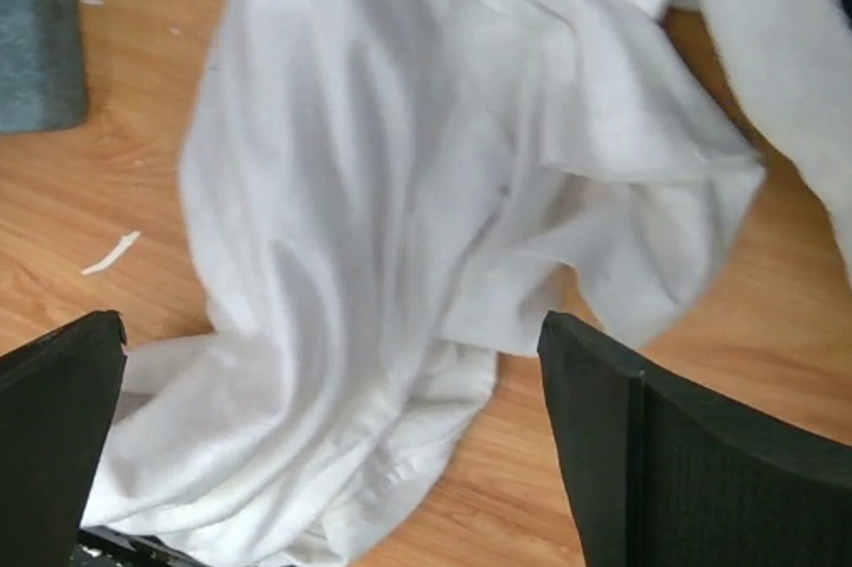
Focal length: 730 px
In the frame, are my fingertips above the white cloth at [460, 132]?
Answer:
No.
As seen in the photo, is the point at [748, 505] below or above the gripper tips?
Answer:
Below.
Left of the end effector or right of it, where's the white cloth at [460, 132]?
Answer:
Right.
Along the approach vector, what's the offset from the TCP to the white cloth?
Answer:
Approx. 102 mm.
